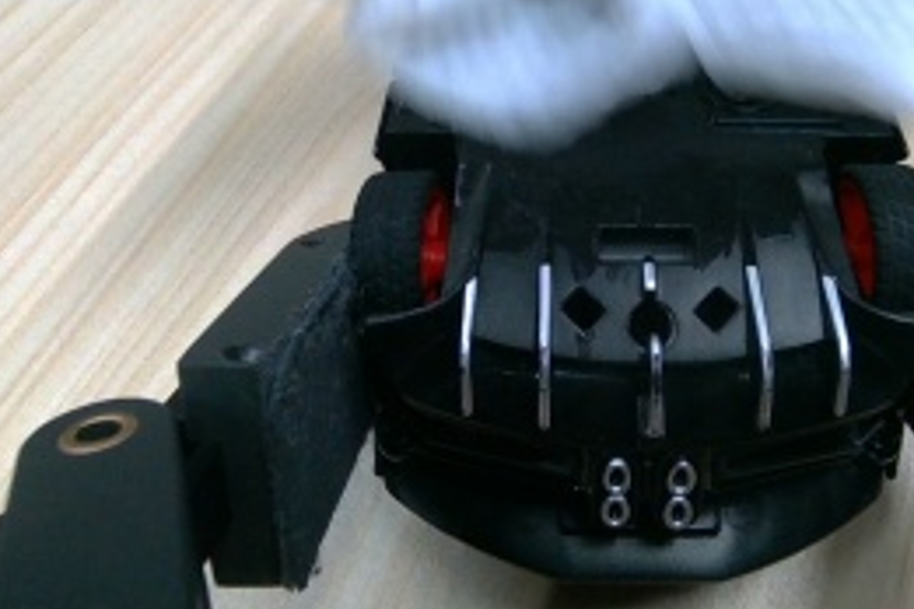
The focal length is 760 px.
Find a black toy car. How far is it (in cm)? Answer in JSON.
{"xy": [653, 295], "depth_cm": 7.1}
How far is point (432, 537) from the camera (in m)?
0.108
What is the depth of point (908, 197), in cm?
7.7
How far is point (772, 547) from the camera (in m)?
0.078
